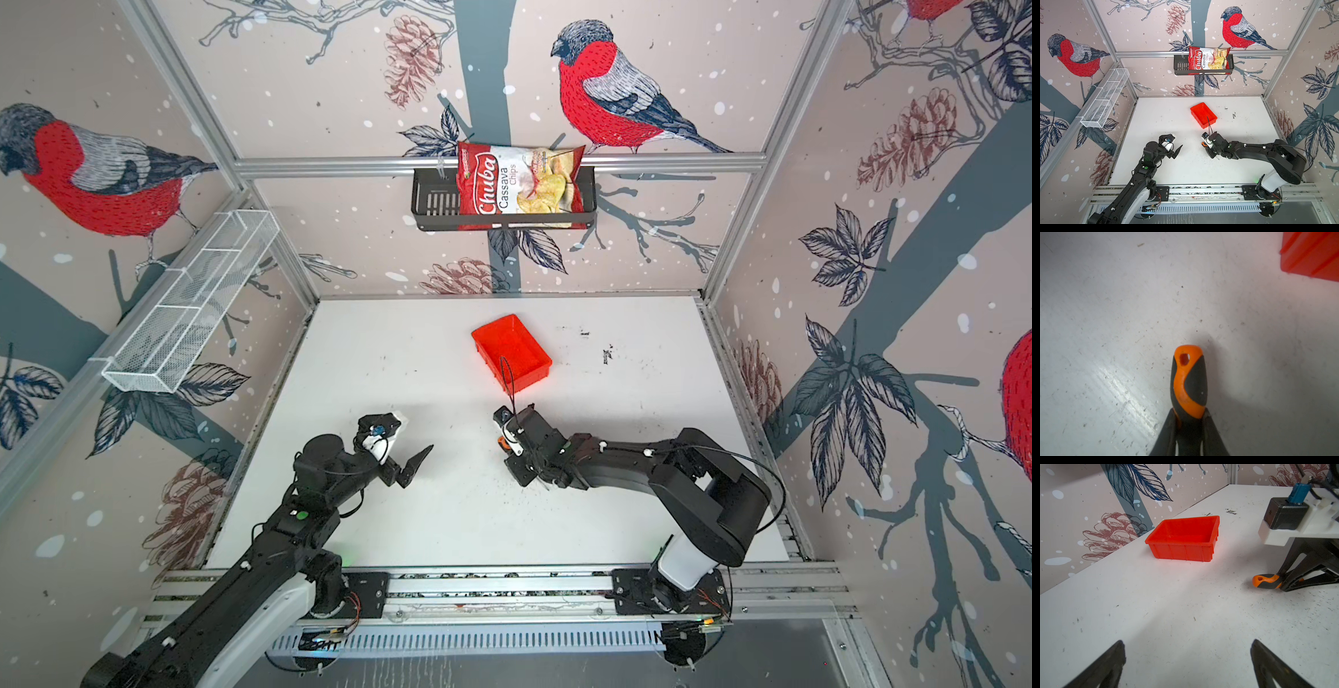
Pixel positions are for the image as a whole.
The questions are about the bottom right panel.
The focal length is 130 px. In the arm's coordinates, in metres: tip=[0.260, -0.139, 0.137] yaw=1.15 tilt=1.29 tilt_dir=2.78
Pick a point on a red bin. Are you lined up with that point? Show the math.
Red bin: pixel (1180, 552)
Spot straight below the gripper: (1205, 679)
Offset right in the image ≈ -0.030 m
Offset up in the image ≈ 0.255 m
Image right, in the arm's axes = (cos(yaw), sin(yaw)) = (cos(1.15), sin(1.15)) = (0.408, 0.913)
Image up, in the arm's axes = (-sin(yaw), cos(yaw)) = (-0.913, 0.408)
Move = offset right * image right + offset up * image up = -0.030 * (0.408, 0.913) + 0.255 * (-0.913, 0.408) = (-0.245, 0.077) m
New position = tip + move = (0.260, -0.139) + (-0.245, 0.077) = (0.015, -0.062) m
Length of the move = sqrt((-0.245)^2 + 0.077^2) = 0.257 m
Lined up (within 0.02 m)? 0.257 >= 0.02, so no
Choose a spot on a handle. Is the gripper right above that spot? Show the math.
Handle: pixel (1265, 581)
Spot straight below the gripper: (1205, 679)
Offset right in the image ≈ 0.126 m
Offset up in the image ≈ 0.115 m
Image right, in the arm's axes = (cos(yaw), sin(yaw)) = (cos(1.15), sin(1.15)) = (0.408, 0.913)
Image up, in the arm's axes = (-sin(yaw), cos(yaw)) = (-0.913, 0.408)
Move = offset right * image right + offset up * image up = 0.126 * (0.408, 0.913) + 0.115 * (-0.913, 0.408) = (-0.054, 0.162) m
New position = tip + move = (0.260, -0.139) + (-0.054, 0.162) = (0.206, 0.023) m
Length of the move = sqrt((-0.054)^2 + 0.162^2) = 0.171 m
Lined up (within 0.02 m)? 0.171 >= 0.02, so no
